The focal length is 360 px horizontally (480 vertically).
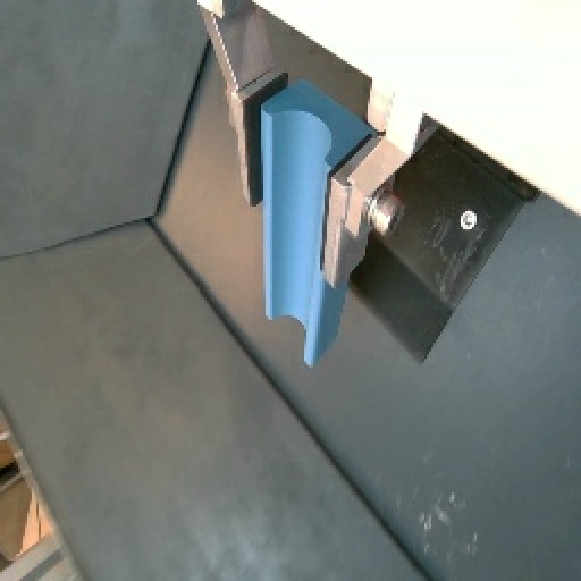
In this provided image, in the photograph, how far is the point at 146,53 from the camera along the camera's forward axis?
33.7 centimetres

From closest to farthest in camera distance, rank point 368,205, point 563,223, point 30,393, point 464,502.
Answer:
point 368,205 → point 563,223 → point 464,502 → point 30,393

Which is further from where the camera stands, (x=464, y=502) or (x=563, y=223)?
(x=464, y=502)

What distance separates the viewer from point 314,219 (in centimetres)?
15.3

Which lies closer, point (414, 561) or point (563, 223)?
point (563, 223)

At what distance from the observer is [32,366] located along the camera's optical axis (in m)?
0.362

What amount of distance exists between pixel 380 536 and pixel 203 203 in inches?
11.53

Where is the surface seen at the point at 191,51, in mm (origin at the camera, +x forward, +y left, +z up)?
(341, 89, 174)

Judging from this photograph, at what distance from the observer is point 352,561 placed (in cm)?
29.6

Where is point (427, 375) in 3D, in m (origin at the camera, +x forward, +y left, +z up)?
(0.279, -0.114, -0.051)

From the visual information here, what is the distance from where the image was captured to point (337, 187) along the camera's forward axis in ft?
0.346

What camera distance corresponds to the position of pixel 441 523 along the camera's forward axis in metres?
0.287

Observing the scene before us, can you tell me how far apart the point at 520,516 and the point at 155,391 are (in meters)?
0.318

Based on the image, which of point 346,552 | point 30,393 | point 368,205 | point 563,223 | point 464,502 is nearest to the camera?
point 368,205

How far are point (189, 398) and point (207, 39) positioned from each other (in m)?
0.261

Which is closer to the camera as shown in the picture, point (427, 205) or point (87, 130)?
point (427, 205)

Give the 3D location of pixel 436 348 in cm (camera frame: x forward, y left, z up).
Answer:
(27.3, -11.8, -3.4)

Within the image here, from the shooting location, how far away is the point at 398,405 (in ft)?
0.964

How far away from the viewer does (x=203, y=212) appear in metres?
0.377

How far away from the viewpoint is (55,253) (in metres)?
0.408

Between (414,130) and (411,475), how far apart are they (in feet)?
0.857

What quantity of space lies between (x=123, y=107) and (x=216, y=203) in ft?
0.385

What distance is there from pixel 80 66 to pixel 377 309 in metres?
0.324
